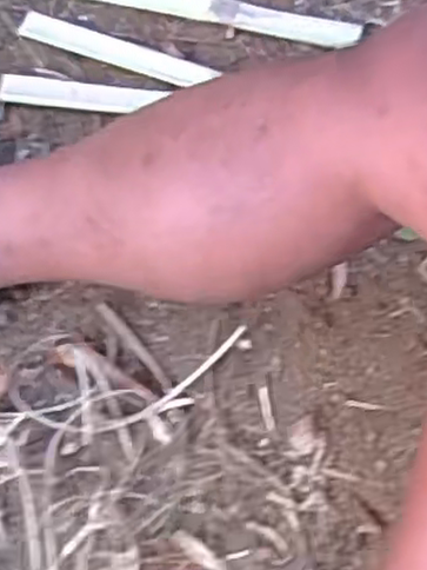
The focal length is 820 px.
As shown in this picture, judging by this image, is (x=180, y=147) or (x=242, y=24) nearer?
(x=180, y=147)

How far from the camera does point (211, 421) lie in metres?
0.608

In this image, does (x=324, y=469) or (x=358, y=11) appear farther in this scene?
(x=358, y=11)

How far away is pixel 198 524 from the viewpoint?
579 millimetres

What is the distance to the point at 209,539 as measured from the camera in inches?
22.57

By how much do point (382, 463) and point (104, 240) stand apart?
9.93 inches

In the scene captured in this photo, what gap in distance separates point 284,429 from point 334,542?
8.4 cm

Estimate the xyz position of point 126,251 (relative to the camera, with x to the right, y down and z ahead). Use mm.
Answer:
(-54, -21, 508)

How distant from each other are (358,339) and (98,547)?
0.237 m

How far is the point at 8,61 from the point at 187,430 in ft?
1.206

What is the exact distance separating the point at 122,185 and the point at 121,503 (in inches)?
9.06

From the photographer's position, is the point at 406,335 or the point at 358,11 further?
the point at 358,11

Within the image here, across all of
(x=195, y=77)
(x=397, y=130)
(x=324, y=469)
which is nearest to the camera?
(x=397, y=130)

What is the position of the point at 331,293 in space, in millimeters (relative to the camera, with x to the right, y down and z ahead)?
(93, 7, 640)

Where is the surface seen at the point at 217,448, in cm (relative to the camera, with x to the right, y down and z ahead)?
(0.3, 11.6, 59.6)

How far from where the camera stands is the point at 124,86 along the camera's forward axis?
702 millimetres

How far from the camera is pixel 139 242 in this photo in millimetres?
497

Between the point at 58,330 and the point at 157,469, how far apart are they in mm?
135

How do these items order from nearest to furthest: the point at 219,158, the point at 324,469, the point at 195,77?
the point at 219,158
the point at 324,469
the point at 195,77

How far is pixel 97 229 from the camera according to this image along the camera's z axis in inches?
20.33

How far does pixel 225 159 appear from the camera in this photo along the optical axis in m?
0.463

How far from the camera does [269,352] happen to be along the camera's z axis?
2.044 feet

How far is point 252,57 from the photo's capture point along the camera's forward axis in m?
0.718
